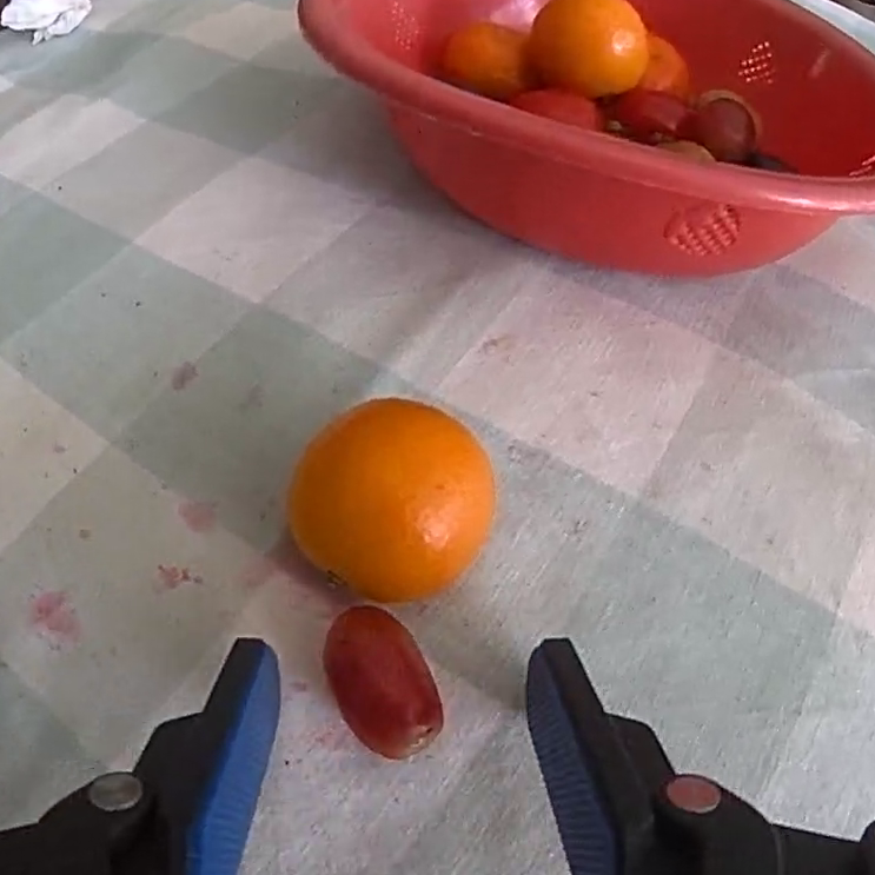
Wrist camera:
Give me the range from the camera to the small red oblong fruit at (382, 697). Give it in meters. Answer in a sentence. Along the camera's viewing axis, the small red oblong fruit at (382, 697) is 0.116 meters out.
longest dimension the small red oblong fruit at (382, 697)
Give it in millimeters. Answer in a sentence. A ruler laid along the small red oblong fruit at (382, 697) would read about 28 millimeters.
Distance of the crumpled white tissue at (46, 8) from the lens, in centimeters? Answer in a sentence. The crumpled white tissue at (46, 8) lies at roughly 28.4 centimeters from the camera.
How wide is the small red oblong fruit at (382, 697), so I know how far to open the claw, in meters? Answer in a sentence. Edge to edge, the small red oblong fruit at (382, 697) spans 0.017 meters.
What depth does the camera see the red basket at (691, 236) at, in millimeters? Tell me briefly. The depth of the red basket at (691, 236) is 154 millimeters.
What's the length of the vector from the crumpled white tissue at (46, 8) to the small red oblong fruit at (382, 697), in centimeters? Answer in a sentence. Going straight from the crumpled white tissue at (46, 8) to the small red oblong fruit at (382, 697) covers 37.1 centimeters.
